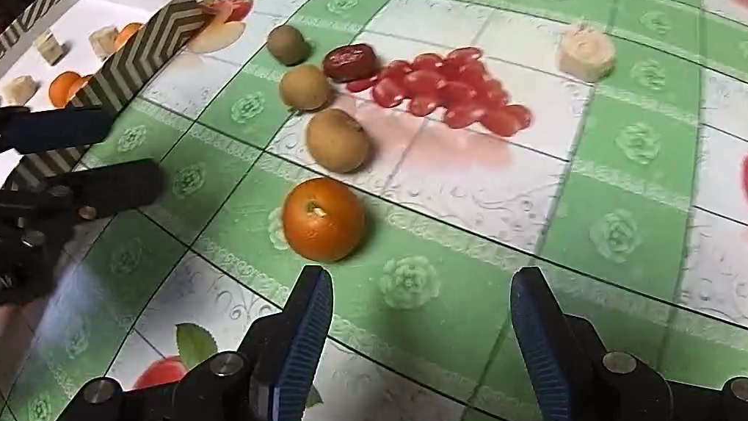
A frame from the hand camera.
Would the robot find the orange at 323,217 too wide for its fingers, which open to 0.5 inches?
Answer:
Yep.
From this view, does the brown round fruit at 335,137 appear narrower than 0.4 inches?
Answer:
Nope.
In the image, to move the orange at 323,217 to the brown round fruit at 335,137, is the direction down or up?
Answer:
up
